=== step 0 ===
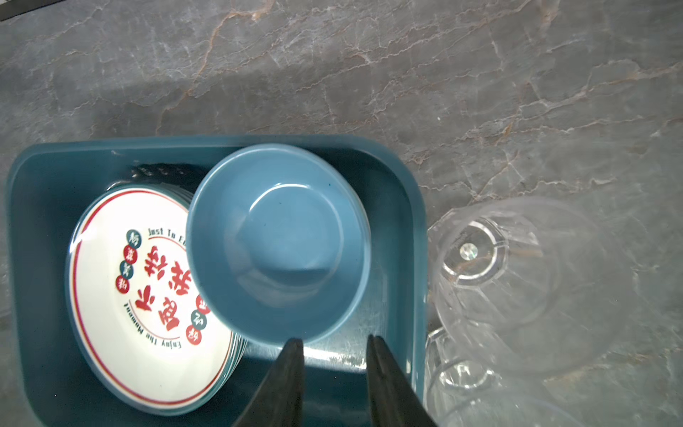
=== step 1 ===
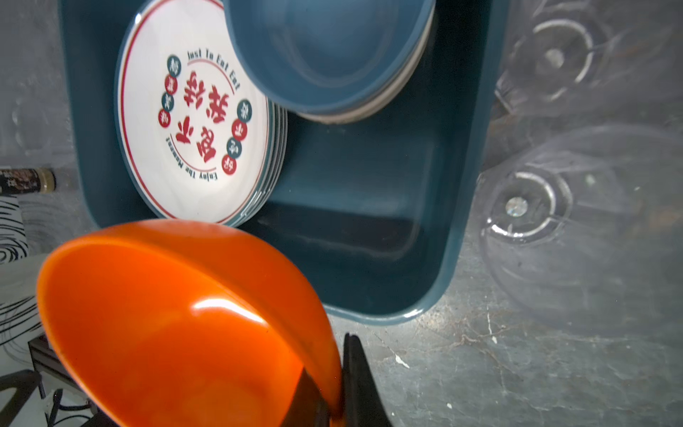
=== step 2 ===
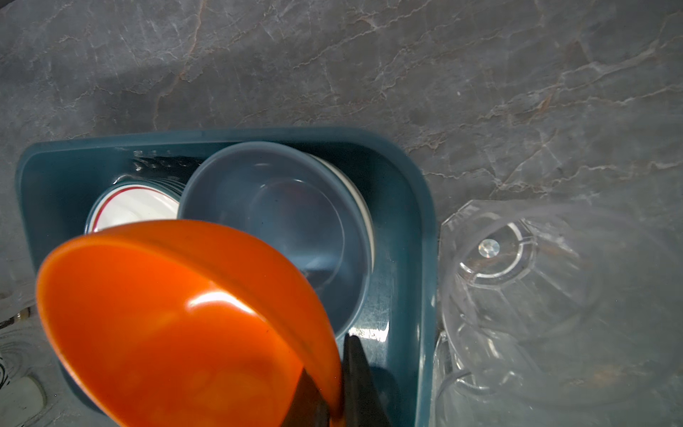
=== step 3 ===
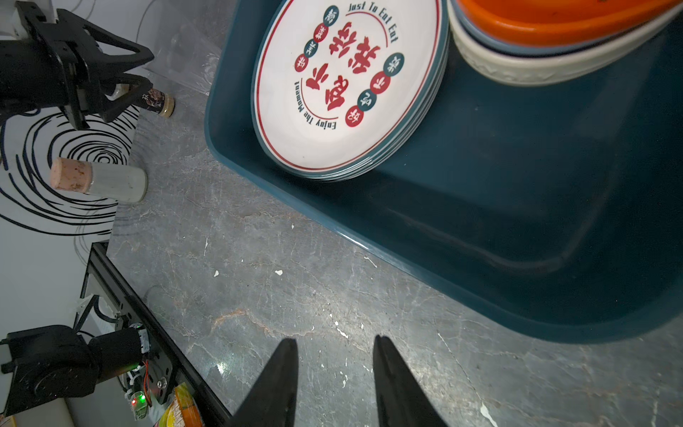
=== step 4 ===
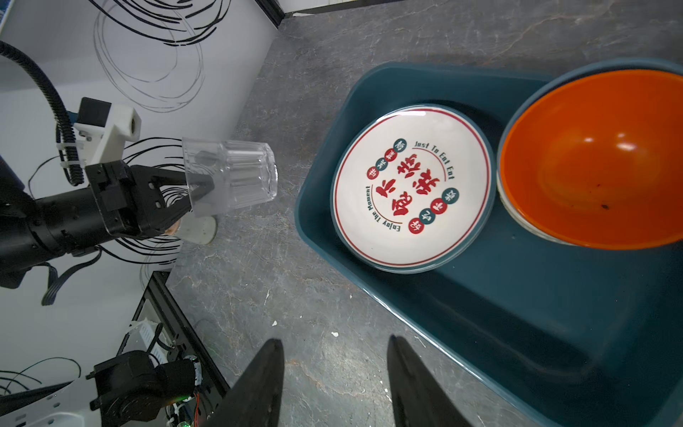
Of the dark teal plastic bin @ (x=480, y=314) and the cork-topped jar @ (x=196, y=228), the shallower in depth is the dark teal plastic bin.
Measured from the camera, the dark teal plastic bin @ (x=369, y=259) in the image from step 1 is 217 millimetres away.
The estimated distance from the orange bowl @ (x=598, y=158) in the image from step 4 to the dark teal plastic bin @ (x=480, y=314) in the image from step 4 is 164 millimetres.
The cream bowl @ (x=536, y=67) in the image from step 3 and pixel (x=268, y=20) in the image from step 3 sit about 261 millimetres from each other.
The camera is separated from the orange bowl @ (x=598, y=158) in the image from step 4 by 182 millimetres.
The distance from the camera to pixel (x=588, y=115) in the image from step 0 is 180 millimetres.
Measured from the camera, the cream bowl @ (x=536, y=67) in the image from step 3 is 126 millimetres away.
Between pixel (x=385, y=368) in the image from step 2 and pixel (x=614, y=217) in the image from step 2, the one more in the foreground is pixel (x=614, y=217) in the image from step 2.
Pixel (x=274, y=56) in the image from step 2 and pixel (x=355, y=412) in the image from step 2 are 228 millimetres apart.
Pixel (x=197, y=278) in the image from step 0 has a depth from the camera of 153 millimetres.
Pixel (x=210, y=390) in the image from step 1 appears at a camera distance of 113 millimetres.
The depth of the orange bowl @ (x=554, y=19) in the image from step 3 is 97 millimetres.
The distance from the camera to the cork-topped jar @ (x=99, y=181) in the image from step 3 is 407 millimetres.
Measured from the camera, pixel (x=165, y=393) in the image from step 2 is 110 millimetres away.
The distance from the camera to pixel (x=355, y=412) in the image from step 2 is 59 millimetres.
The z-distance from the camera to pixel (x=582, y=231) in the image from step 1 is 171 millimetres.
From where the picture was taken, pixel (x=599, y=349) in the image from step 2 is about 170 millimetres away.
